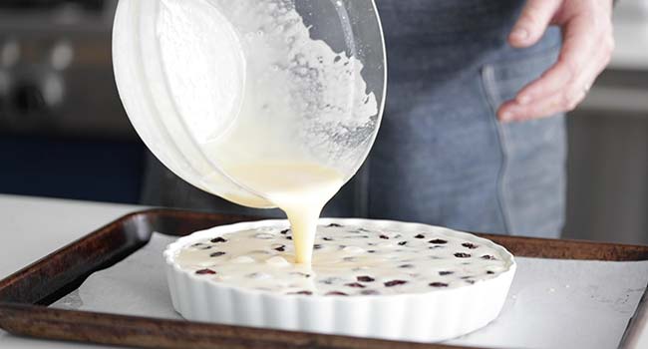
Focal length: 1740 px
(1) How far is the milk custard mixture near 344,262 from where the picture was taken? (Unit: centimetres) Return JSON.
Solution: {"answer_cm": 132.0}
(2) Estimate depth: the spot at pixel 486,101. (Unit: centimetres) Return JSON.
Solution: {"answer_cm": 188.9}
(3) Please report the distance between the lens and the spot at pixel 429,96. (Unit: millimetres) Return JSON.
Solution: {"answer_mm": 1869}
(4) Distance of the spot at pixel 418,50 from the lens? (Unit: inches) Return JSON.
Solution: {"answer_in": 72.8}
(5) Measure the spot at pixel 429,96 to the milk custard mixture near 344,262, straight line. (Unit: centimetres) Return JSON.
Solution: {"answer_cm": 57.8}
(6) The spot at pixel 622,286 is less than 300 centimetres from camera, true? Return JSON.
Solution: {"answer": true}
